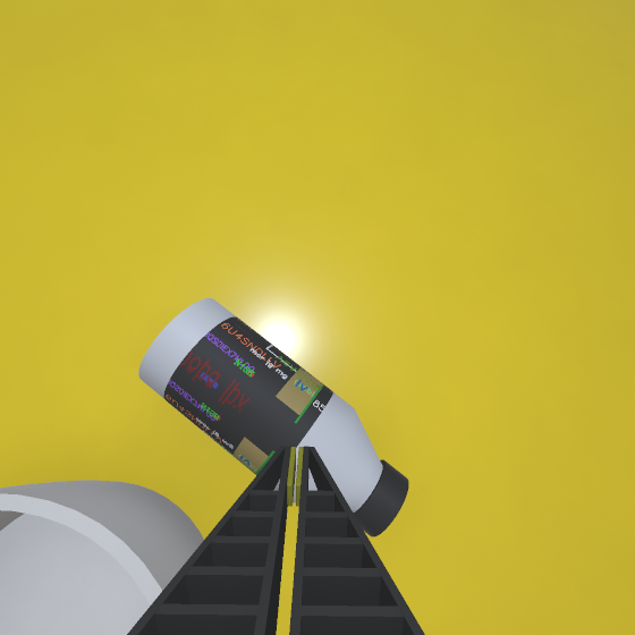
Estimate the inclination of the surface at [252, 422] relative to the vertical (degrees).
70
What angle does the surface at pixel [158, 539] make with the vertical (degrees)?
2
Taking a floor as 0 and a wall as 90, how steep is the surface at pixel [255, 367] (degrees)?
22
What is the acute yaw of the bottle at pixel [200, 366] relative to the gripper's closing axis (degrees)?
37
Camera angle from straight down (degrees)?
18
